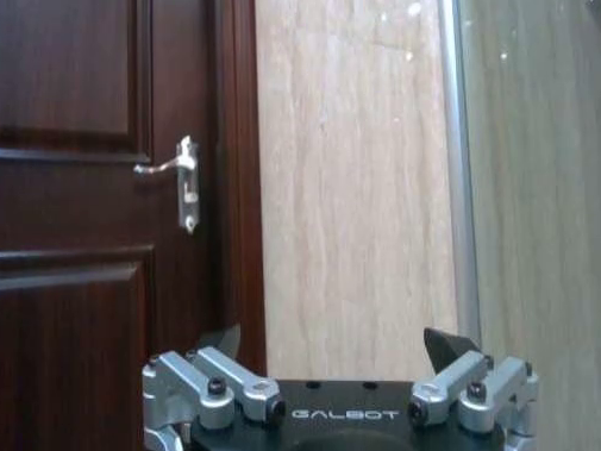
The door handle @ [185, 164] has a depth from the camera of 800 millimetres.
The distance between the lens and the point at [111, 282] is 755 millimetres.
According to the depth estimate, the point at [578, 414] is 702 millimetres from the camera.
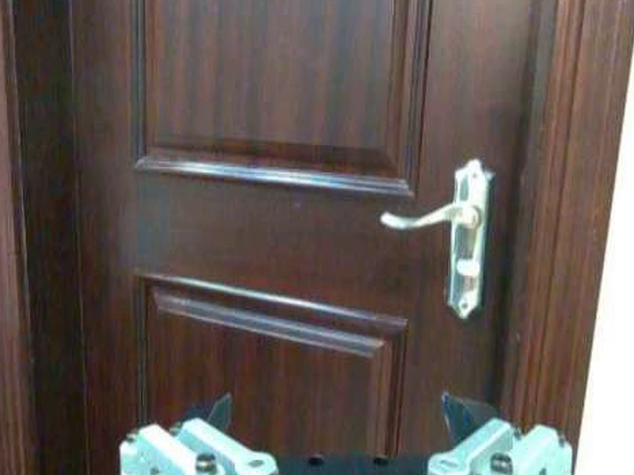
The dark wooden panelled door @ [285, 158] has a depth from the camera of 637 millimetres.
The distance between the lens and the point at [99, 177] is 735 millimetres.
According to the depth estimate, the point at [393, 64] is 579 millimetres from the camera.
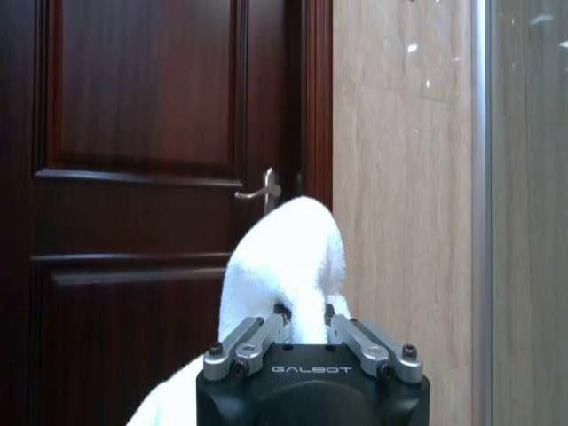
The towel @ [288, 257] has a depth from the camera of 208 millimetres.
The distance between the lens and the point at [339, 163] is 738 millimetres.
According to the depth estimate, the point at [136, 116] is 679 millimetres from the camera.
